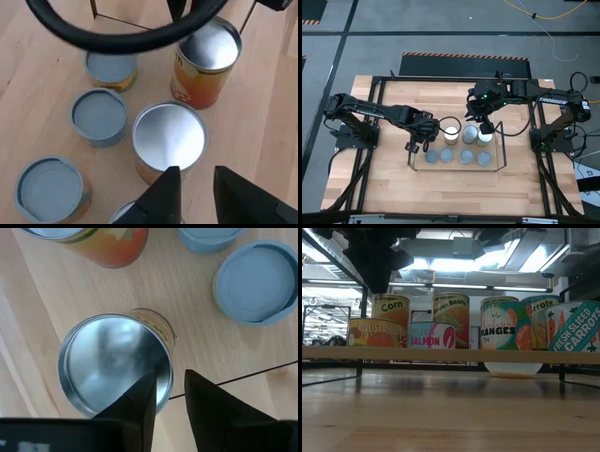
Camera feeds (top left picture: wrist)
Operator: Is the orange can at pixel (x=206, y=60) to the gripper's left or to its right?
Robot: right
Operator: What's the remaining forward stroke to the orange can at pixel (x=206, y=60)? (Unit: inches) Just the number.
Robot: 8
